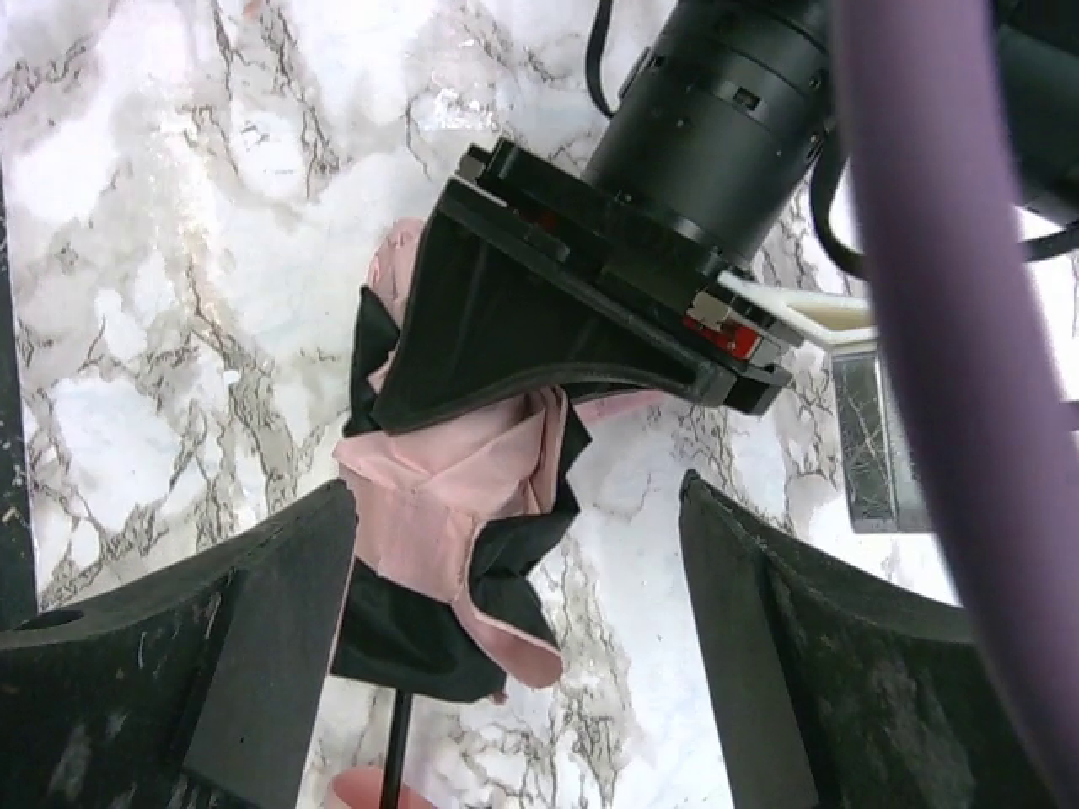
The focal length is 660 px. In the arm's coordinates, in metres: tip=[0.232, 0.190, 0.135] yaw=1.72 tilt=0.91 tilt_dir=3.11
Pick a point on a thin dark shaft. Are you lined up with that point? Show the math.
Thin dark shaft: pixel (398, 728)
Going straight down, the gripper lands at: (477, 473)
Offset right in the image ≈ -0.026 m
Offset up in the image ≈ -0.096 m
Image right, in the arm's axes = (cos(yaw), sin(yaw)) = (cos(1.72), sin(1.72)) = (-0.149, 0.989)
Image up, in the arm's axes = (-sin(yaw), cos(yaw)) = (-0.989, -0.149)
Move = offset right · image right + offset up · image up = -0.026 · (-0.149, 0.989) + (-0.096) · (-0.989, -0.149) = (0.099, -0.011) m
Target = tip + move = (0.232, 0.190) + (0.099, -0.011) = (0.331, 0.179) m
Length of the move = √(0.099² + (-0.011)²) = 0.100 m
Lined up (within 0.02 m)? 0.100 ≥ 0.02, so no
